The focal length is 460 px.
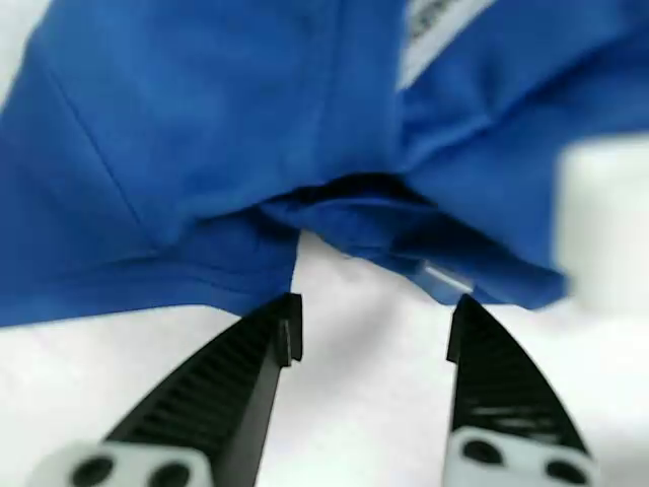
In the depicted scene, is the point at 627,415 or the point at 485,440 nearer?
the point at 485,440

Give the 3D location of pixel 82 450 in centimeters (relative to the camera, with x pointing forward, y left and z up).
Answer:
(7.4, 3.9, -3.4)

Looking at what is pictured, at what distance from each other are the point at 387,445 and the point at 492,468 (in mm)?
127

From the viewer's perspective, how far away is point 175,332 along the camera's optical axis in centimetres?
16.3

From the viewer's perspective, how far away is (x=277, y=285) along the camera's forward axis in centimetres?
15.2

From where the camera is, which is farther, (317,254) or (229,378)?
(317,254)

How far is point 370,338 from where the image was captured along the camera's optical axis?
0.165m

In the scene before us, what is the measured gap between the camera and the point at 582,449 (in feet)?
0.252

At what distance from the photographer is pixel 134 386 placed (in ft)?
0.570

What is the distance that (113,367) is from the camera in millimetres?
170

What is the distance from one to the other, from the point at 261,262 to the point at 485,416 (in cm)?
8.6

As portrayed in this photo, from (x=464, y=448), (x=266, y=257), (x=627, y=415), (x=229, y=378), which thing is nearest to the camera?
(x=464, y=448)

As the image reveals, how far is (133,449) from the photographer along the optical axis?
75 millimetres

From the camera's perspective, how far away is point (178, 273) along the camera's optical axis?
147 mm

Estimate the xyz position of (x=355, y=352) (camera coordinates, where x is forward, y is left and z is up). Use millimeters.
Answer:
(168, -12, -40)

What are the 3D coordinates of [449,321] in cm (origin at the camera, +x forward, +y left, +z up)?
(16.2, -4.4, -2.7)

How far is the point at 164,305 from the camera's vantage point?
0.501 feet

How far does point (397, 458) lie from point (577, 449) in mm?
128

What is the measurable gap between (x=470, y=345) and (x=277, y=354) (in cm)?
4.8

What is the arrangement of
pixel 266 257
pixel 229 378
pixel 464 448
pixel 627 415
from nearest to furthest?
pixel 464 448 → pixel 229 378 → pixel 266 257 → pixel 627 415

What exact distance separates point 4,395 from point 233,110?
0.495ft
